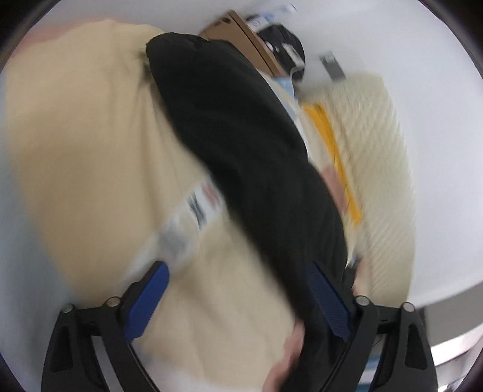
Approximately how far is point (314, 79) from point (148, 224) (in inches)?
43.15

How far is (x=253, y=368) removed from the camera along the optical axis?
14.6cm

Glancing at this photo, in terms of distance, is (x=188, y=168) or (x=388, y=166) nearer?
(x=188, y=168)

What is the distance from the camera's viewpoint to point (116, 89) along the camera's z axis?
0.306 feet

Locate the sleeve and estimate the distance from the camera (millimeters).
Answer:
(241, 135), 165 millimeters

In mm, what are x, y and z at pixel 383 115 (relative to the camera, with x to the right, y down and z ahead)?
(696, -466, 607)

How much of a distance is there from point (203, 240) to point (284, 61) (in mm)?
851

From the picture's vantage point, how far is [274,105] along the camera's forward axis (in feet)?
0.592

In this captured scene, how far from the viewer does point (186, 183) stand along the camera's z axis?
136mm

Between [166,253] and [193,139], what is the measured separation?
0.301ft

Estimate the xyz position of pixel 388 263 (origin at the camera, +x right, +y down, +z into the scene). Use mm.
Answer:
(962, 337, 872)

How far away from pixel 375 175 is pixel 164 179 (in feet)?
3.232

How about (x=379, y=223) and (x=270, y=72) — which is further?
(x=379, y=223)

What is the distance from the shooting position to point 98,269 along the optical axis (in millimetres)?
74

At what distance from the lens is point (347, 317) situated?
0.062 m

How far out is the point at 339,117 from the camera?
0.713 metres

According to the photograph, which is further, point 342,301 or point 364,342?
point 342,301

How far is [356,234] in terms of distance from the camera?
0.914 metres
